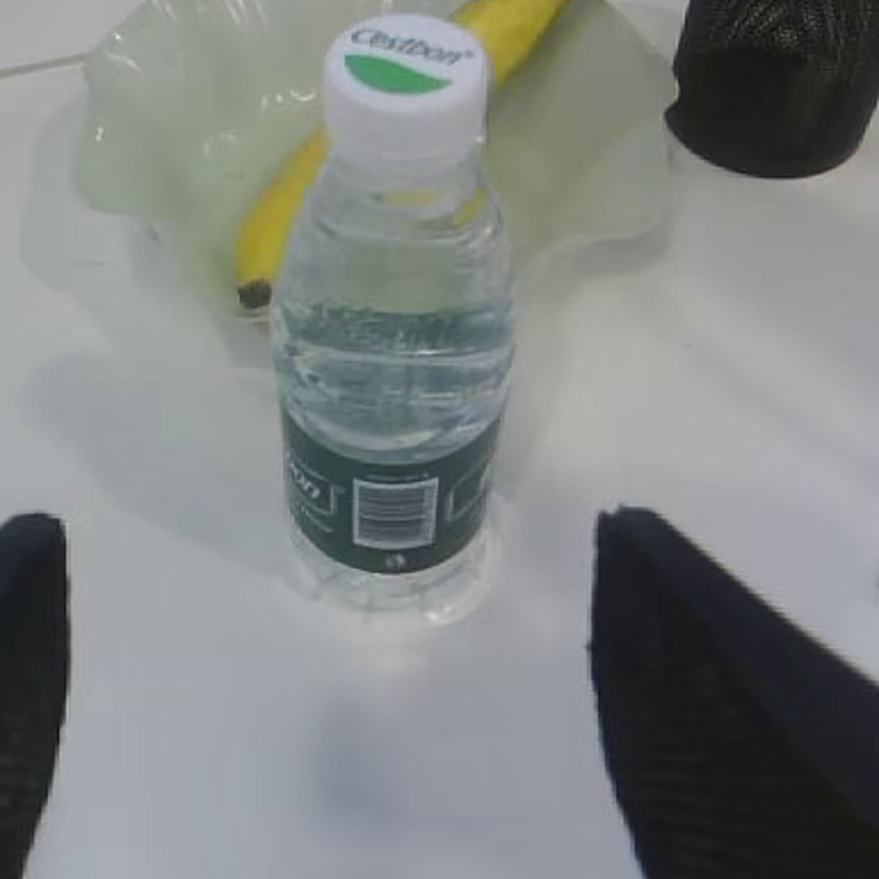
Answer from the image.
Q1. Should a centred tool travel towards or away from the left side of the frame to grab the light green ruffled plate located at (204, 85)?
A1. towards

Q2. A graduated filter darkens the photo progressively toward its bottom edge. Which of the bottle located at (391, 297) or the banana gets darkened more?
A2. the bottle

